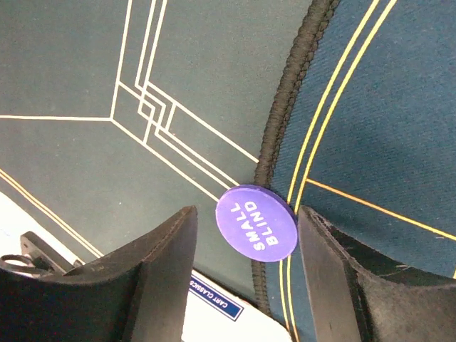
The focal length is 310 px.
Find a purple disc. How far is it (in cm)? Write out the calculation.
Pixel: (254, 214)
Opposite edges: (226, 192), (289, 254)
Size in pixels = √((289 - 226)² + (254 - 192)²) = 88 px
Actual size ≈ 4.7 cm
Distance from the camera = focal length · actual size / size in pixels = 310 · 4.7 / 88 = 16.6 cm
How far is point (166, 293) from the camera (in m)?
0.093
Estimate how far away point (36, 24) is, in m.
0.183
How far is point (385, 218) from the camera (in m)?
0.135
